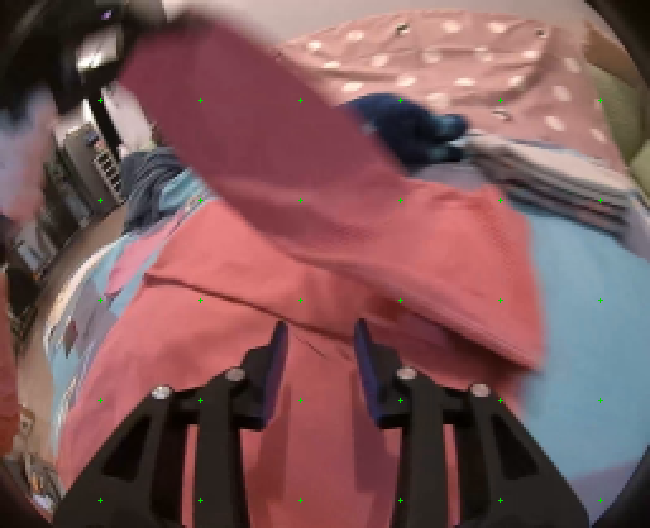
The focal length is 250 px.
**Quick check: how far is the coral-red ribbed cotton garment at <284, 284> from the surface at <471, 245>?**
14.9 centimetres

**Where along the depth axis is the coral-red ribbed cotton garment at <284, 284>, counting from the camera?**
19.5 centimetres

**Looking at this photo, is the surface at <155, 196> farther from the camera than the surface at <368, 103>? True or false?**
True

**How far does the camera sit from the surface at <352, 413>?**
11.6 centimetres

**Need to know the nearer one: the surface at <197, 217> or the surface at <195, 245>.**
The surface at <195, 245>

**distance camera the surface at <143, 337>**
19.3 centimetres

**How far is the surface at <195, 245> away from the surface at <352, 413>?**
26.0 centimetres

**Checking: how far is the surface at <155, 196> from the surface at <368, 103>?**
81.4 centimetres

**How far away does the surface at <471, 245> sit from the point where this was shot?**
16.5 centimetres

